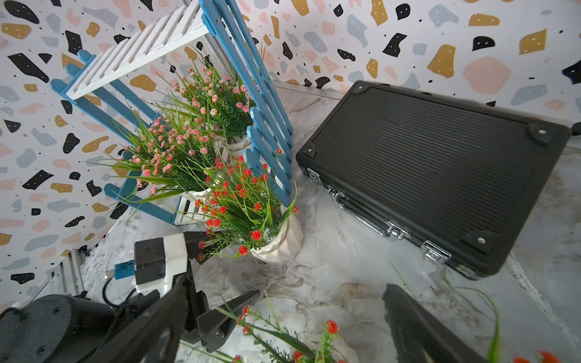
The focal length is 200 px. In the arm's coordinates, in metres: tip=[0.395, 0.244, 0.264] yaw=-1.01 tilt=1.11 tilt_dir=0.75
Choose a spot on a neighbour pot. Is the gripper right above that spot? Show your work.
Neighbour pot: pixel (279, 252)
Spot straight below the gripper: (350, 321)
Error right in the image ≈ -0.083 m
Error up in the image ≈ 0.080 m
Image right, in the arm's axes = (cos(yaw), sin(yaw)) = (cos(-1.01), sin(-1.01)) = (0.532, -0.847)
Image up, in the arm's axes = (-sin(yaw), cos(yaw)) = (0.847, 0.532)
Move = error right × image right + error up × image up = -0.083 × (0.532, -0.847) + 0.080 × (0.847, 0.532) = (0.024, 0.113) m
Goal = tip + move = (0.395, 0.244) + (0.024, 0.113) = (0.419, 0.357) m
Length of the move = √(0.024² + 0.113²) = 0.116 m
Lined up (within 0.02 m)? 0.116 ≥ 0.02, so no
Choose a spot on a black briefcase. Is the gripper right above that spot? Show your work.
Black briefcase: pixel (436, 168)
Spot straight below the gripper: (350, 321)
Error right in the image ≈ 0.148 m
Error up in the image ≈ 0.157 m
Image right, in the arm's axes = (cos(yaw), sin(yaw)) = (cos(-1.01), sin(-1.01)) = (0.532, -0.847)
Image up, in the arm's axes = (-sin(yaw), cos(yaw)) = (0.847, 0.532)
Move = error right × image right + error up × image up = 0.148 × (0.532, -0.847) + 0.157 × (0.847, 0.532) = (0.212, -0.042) m
Goal = tip + move = (0.395, 0.244) + (0.212, -0.042) = (0.607, 0.202) m
Length of the move = √(0.212² + (-0.042)²) = 0.216 m
Lined up (within 0.02 m)? 0.216 ≥ 0.02, so no
